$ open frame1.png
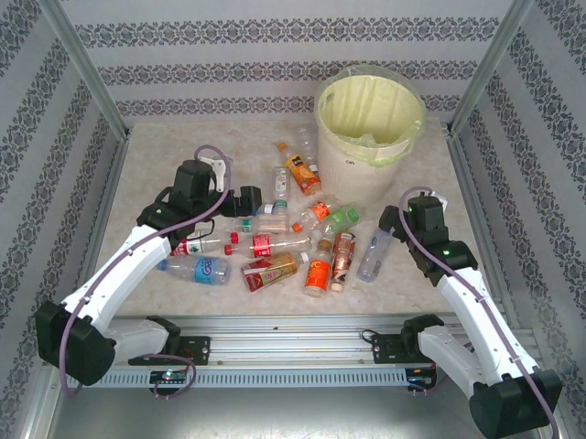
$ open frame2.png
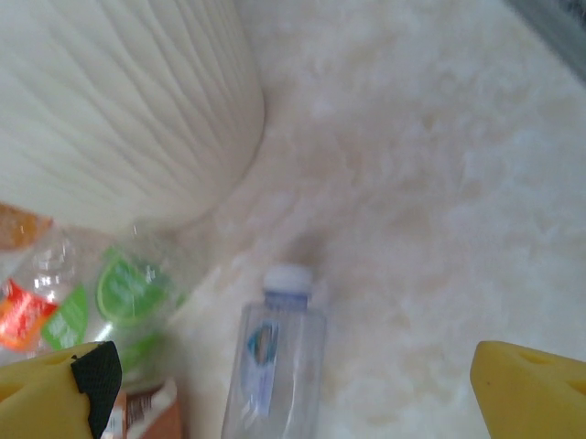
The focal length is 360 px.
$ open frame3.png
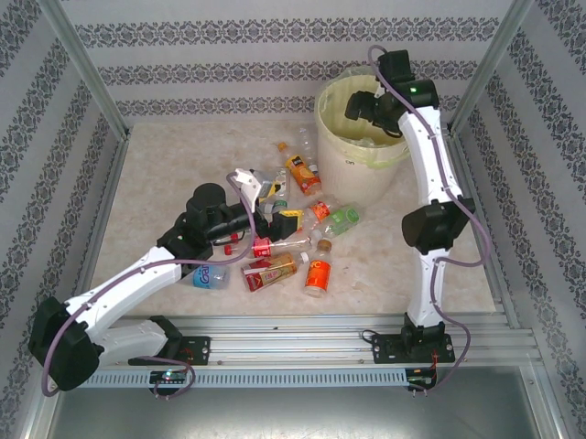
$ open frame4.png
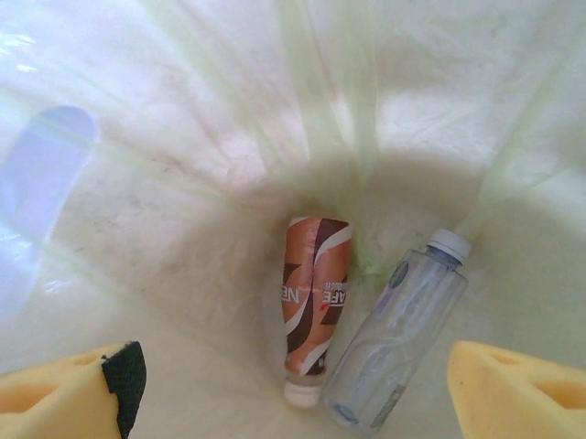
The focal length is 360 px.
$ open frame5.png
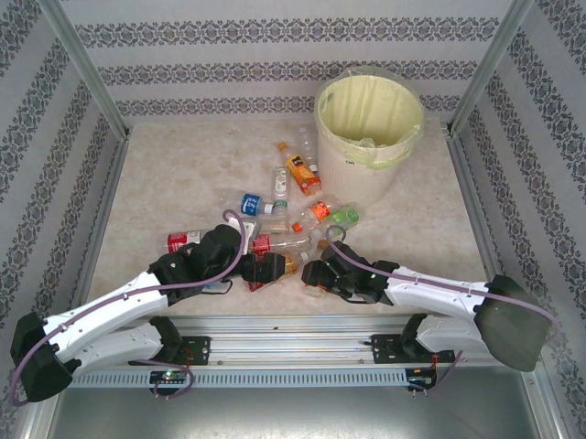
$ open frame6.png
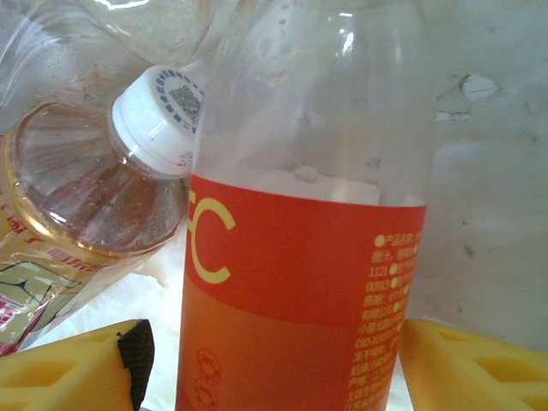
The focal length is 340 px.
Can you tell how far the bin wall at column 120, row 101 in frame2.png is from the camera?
Approximately 17.4 cm.
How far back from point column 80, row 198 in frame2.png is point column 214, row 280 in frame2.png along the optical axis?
6.5 cm, approximately.
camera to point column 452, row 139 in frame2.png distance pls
About 28.3 cm.
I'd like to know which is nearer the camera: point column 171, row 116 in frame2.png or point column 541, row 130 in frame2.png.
Point column 171, row 116 in frame2.png is closest.
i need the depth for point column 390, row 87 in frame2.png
Its depth is about 31.1 cm.
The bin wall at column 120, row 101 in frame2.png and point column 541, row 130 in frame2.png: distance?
Somewhere around 28.9 cm.
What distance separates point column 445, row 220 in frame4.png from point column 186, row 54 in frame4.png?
My estimate is 21.8 cm.
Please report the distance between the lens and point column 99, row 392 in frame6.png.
Point column 99, row 392 in frame6.png sits about 6.8 cm away.
